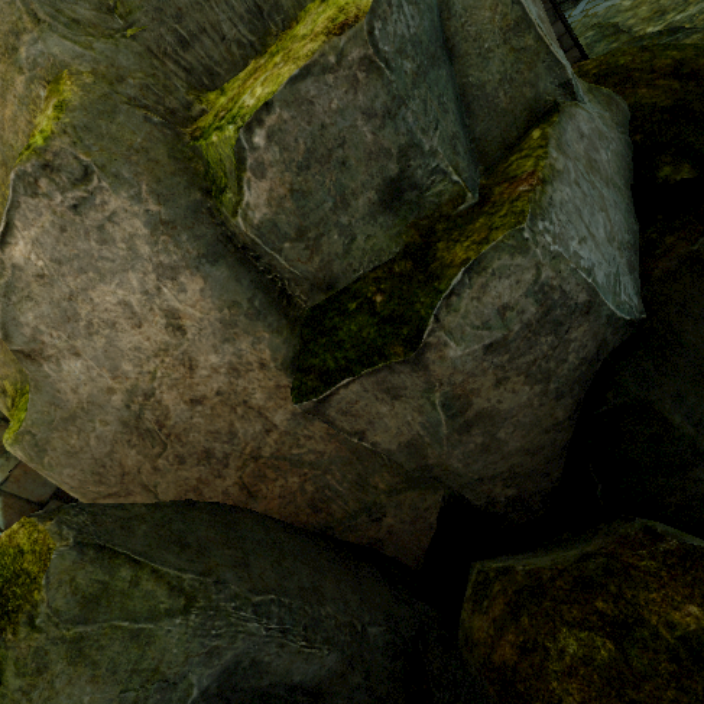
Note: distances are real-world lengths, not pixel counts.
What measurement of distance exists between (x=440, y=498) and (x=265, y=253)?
2.52 meters

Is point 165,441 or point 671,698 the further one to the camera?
point 165,441

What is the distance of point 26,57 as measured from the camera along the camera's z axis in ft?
9.54

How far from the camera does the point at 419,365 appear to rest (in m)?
2.80

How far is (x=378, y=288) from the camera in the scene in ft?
10.1

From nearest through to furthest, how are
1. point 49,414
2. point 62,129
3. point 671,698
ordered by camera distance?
point 671,698 < point 62,129 < point 49,414

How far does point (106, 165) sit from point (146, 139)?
1.15ft

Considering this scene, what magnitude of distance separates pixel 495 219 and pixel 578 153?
1156 millimetres

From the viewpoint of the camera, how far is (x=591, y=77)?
15.9 ft

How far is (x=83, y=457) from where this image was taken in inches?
144

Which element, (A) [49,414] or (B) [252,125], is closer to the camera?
(B) [252,125]

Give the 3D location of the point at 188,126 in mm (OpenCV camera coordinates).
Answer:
(-1157, -1601, 3219)

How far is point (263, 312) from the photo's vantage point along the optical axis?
10.7ft

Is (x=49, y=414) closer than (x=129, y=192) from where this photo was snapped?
No

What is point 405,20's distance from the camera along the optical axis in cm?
270

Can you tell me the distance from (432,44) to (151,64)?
1.95m

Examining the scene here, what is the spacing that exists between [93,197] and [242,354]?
4.48 feet

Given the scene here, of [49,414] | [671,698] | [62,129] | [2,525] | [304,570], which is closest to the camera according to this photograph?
[671,698]

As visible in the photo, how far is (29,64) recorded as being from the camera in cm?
292

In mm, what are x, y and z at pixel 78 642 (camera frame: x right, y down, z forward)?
(-1375, 1459, 2373)

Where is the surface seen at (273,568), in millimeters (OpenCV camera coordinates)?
(-515, 1424, 3095)

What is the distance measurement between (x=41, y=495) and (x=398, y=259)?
228 inches

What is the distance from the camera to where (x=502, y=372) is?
2960 millimetres
